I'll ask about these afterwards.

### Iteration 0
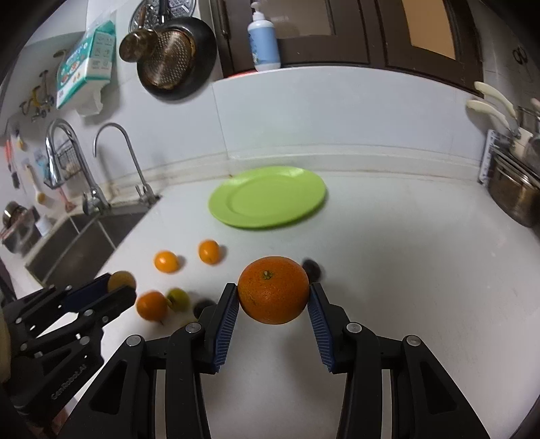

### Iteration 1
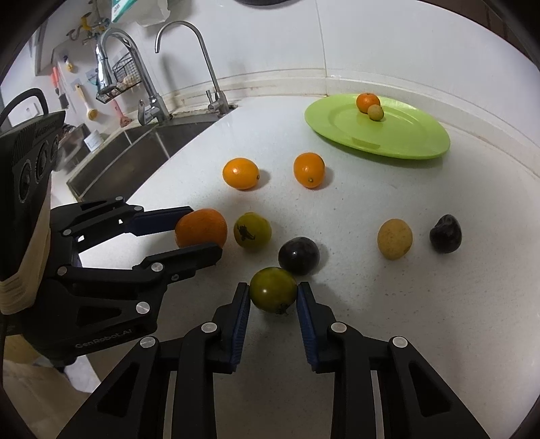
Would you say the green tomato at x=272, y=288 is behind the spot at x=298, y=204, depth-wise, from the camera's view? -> No.
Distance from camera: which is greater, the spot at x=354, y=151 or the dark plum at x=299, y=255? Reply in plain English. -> The spot at x=354, y=151.
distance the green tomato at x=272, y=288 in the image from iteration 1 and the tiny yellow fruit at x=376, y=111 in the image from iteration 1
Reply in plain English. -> 292 millimetres or so.
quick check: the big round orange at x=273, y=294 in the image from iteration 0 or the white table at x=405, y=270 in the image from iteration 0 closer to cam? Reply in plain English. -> the big round orange
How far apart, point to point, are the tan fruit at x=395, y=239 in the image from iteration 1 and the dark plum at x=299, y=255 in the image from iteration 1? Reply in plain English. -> That's roughly 67 millimetres.
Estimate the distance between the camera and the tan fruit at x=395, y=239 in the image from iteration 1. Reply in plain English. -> It's about 123 millimetres away.
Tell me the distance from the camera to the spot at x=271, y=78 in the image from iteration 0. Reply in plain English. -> Roughly 353 millimetres from the viewpoint.
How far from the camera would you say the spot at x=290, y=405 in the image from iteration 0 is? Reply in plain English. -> About 132 millimetres.
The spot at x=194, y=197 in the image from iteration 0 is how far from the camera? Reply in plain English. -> The depth is 455 millimetres.
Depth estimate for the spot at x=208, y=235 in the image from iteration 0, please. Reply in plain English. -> 332 millimetres or so.
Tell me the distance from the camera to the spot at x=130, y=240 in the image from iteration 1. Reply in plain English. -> Roughly 202 millimetres from the viewpoint.
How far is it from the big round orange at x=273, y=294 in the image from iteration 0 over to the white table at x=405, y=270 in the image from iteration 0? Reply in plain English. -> Around 206 millimetres, point to point.
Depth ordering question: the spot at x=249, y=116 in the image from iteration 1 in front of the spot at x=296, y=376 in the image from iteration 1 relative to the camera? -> No.
